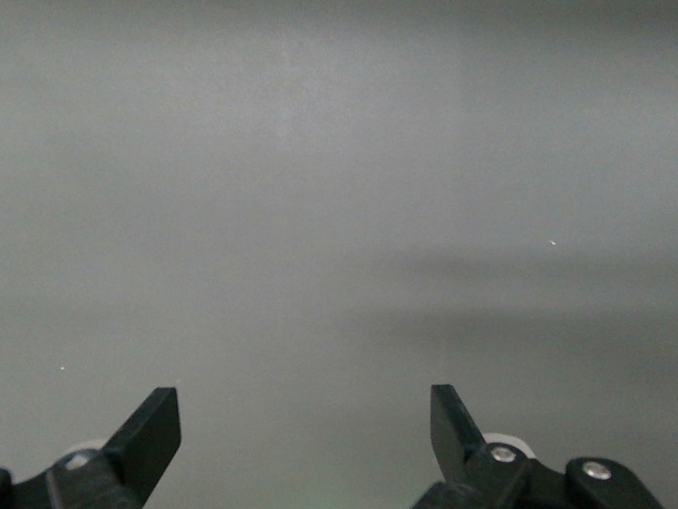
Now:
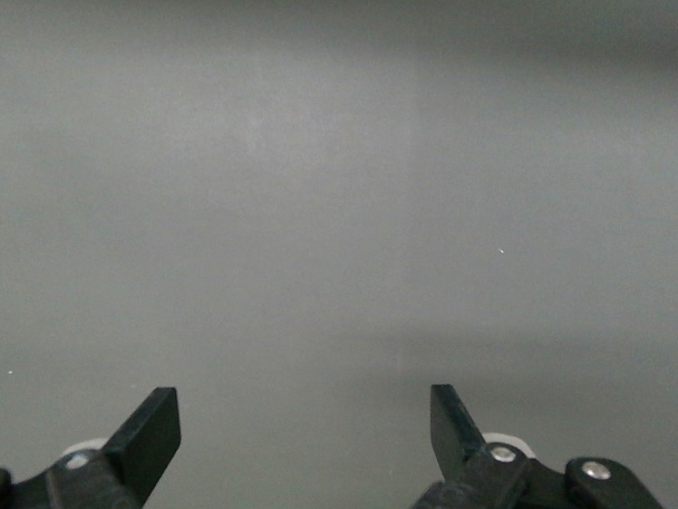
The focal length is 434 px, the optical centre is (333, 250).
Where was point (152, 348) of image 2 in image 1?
[193, 345]
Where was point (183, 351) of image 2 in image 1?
[224, 347]
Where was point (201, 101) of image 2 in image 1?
[227, 91]
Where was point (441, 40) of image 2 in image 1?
[489, 11]
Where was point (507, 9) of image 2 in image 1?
out of view
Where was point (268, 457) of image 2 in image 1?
[312, 445]
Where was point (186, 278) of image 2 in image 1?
[223, 277]
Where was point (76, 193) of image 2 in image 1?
[106, 194]
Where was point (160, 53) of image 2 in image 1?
[179, 40]
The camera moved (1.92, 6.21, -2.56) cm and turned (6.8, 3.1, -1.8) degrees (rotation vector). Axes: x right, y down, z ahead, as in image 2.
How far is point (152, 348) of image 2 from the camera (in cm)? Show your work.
Match in image 1: (193, 345)
Lens distortion: small
Without the rotation = (193, 345) rotated by (-6.8, -3.1, 1.8) degrees = (157, 398)
Parallax in y = 398 - 348 = 50 px
Pixels from centre = 398 - 250 = 148 px
Depth = (focal length × move down - pixels from centre × move ahead) / parallax = (434 × 6.21 - 148 × (-2.56)) / 50 = (2695.14 - (-378.88)) / 50 = 3074.02 / 50 = 61.5 cm
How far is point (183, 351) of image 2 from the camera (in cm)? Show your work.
Match in image 1: (224, 347)
Lens distortion: small
Without the rotation = (224, 347) rotated by (-6.8, -3.1, 1.8) degrees = (190, 401)
Parallax in y = 401 - 351 = 50 px
Pixels from centre = 401 - 250 = 151 px
Depth = (focal length × move down - pixels from centre × move ahead) / parallax = (434 × 6.21 - 151 × (-2.56)) / 50 = (2695.14 - (-386.56)) / 50 = 3081.7 / 50 = 61.6 cm
